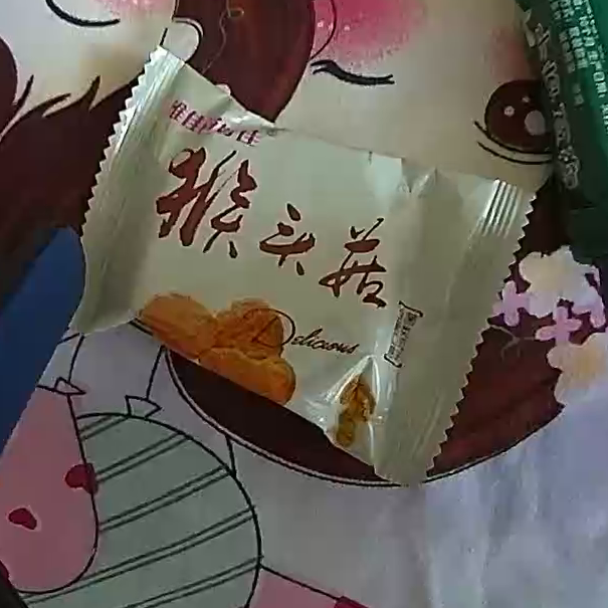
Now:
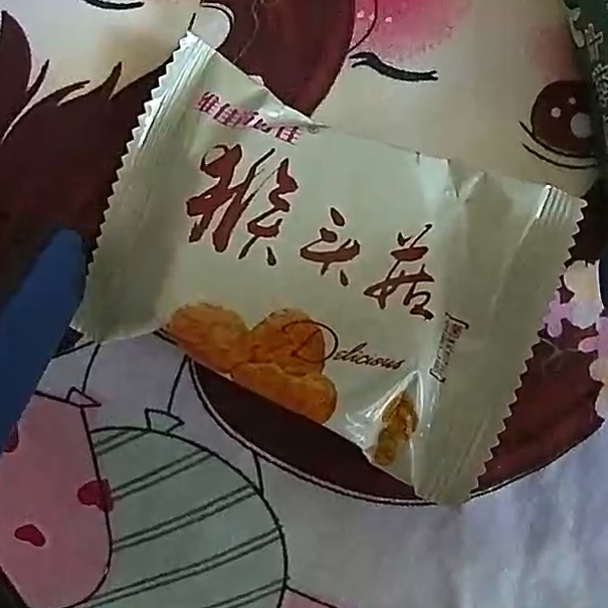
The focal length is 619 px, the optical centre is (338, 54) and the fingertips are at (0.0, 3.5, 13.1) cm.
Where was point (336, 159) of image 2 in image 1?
[294, 159]
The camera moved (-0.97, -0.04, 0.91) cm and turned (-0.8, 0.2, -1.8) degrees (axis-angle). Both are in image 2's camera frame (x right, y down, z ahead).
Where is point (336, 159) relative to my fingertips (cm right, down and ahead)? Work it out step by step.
Match in image 1: (294, 159)
Lens distortion: small
With the camera's turn undone = (294, 159) rotated by (0.8, -0.2, 1.8) degrees = (289, 149)
Parallax in x = 289 - 336 = -47 px
Pixels from centre = 289 - 338 = -49 px
Depth = (focal length × move right - pixels from centre × move ahead) / parallax = (619 × (-0.97) - (-49) × 0.91) / (-47) = (-600.43 - (-44.59)) / (-47) = -555.84 / (-47) = 11.8 cm
Right of the camera = (x - centre x) × depth / focal length = (336 - 338) × 11.8 / 619 = 0.0 cm
Down from the camera = (y - centre y) × depth / focal length = (159 - 54) × 11.8 / 619 = 2.0 cm
Offset = (right, down, depth) - fingertips = (0.0, 2.0, 11.8) - (0.0, 3.5, 13.1) = (0.0, -1.5, -1.3) cm
Between the fingers? maybe
